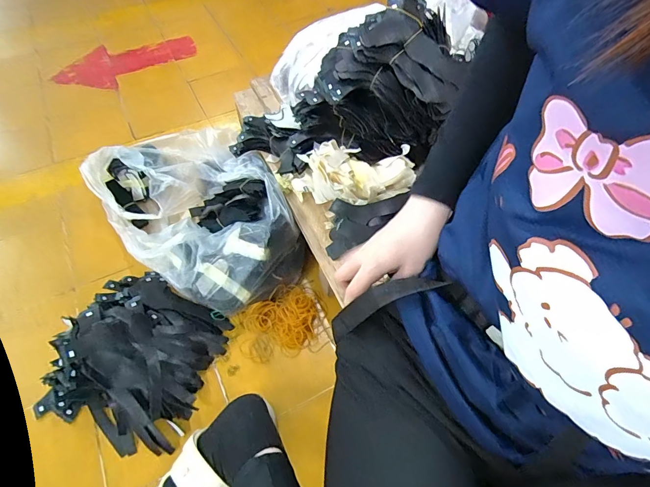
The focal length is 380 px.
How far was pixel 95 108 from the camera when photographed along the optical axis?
1.035 m

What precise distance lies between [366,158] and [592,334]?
525mm

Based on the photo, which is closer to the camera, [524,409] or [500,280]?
[500,280]

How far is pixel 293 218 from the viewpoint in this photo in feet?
2.250

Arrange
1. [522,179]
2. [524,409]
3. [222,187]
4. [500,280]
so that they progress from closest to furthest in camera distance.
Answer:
1. [522,179]
2. [500,280]
3. [524,409]
4. [222,187]

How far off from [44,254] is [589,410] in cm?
90.4

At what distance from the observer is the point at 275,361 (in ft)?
2.148

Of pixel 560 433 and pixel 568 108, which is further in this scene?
pixel 560 433

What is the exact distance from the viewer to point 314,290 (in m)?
0.734

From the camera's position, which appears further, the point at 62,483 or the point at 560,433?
the point at 62,483

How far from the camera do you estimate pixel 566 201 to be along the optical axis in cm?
18.5

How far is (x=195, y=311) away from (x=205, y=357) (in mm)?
88

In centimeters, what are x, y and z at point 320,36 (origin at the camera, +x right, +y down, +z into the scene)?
(-0.9, -45.1, 81.9)

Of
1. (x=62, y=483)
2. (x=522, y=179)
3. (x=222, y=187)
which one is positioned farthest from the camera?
(x=222, y=187)

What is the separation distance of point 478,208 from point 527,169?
11.3 cm

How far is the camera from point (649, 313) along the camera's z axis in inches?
6.39

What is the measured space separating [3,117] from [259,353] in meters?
1.217

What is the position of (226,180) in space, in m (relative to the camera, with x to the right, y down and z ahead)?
(-0.207, -0.133, 0.791)

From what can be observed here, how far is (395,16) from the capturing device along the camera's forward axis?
0.630 metres

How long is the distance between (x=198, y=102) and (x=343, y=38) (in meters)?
0.647

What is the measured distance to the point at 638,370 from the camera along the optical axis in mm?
177

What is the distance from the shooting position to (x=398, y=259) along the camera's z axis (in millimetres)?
380

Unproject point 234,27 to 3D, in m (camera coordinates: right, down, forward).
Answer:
(-0.317, -0.757, 1.316)
